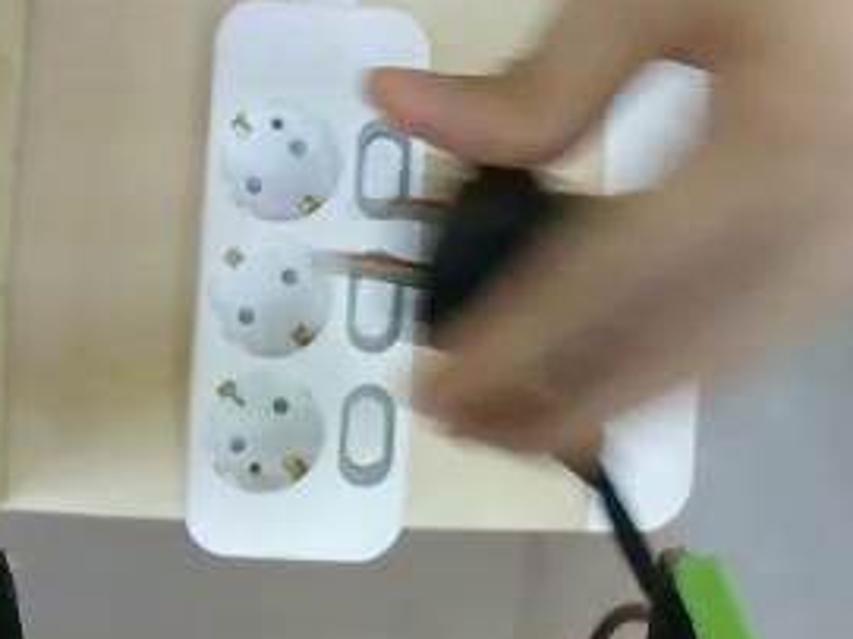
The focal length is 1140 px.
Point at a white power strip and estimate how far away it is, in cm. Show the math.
Pixel: (300, 341)
Endpoints: (291, 556), (323, 3)
Size in the image = sqrt((323 - 291)^2 + (556 - 3)^2) = 554 px
Physical size ≈ 17.4 cm
Depth = focal length * physical size / size in the image = 1140 * 17.4 / 554 = 35.8 cm
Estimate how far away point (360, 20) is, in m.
0.355
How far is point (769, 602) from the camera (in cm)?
139.6
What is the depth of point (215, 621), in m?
0.438
